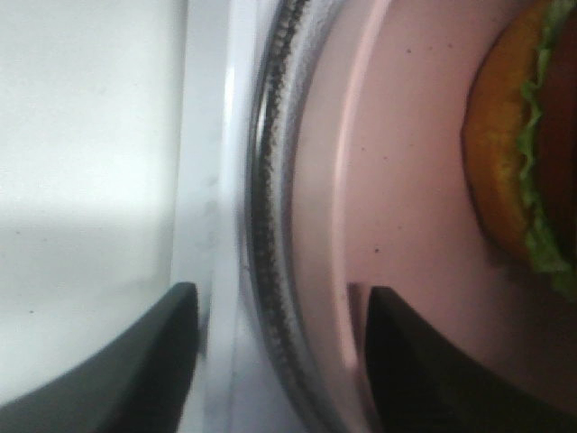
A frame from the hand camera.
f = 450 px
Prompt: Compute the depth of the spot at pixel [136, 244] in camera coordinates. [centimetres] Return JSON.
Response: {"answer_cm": 15.2}

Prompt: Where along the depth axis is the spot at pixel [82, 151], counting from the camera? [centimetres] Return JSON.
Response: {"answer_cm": 14.0}

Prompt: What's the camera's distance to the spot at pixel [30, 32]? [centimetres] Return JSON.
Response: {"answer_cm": 13.0}

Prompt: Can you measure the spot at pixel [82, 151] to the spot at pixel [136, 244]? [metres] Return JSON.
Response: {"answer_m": 0.035}

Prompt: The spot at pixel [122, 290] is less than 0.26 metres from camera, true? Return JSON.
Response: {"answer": true}

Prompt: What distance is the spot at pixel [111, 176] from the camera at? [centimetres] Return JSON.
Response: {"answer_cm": 14.5}

